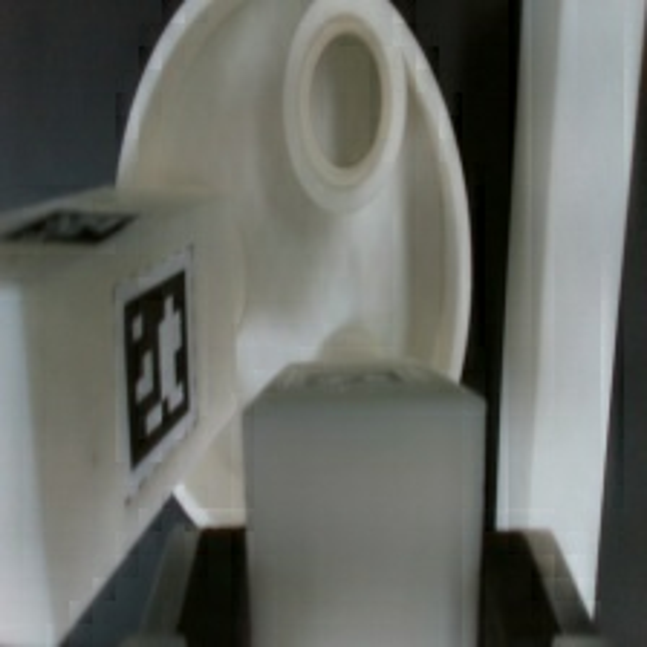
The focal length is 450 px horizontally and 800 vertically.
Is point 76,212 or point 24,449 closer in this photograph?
point 24,449

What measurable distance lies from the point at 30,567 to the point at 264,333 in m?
0.088

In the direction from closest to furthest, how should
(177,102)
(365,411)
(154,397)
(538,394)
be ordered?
(365,411) < (154,397) < (538,394) < (177,102)

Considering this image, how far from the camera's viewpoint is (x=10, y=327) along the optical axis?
0.072 meters

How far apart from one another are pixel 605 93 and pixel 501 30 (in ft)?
0.119

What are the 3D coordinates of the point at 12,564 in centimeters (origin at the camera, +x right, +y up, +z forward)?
(-5.4, -2.4, 7.8)

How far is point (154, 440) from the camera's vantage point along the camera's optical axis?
0.107m

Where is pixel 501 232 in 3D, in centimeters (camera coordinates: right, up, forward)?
(5.7, 1.6, 15.2)

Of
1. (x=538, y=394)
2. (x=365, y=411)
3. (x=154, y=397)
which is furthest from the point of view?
(x=538, y=394)

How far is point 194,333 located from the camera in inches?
4.81

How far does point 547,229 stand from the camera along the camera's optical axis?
0.399 ft

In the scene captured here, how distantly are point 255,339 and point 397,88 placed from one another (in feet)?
0.223

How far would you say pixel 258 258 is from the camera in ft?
0.506

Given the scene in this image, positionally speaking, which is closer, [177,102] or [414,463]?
[414,463]

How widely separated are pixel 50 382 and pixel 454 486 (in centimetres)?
6.8

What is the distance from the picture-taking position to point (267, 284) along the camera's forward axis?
0.510 feet

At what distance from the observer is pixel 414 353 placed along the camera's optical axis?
15.5cm

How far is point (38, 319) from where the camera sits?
75 mm

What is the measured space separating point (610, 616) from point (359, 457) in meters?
0.148

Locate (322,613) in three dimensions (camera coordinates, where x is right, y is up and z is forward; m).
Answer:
(-0.001, -0.027, 0.075)

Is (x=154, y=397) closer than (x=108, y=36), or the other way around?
(x=154, y=397)

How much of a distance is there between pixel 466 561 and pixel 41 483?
2.80 inches

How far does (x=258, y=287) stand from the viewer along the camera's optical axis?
156mm
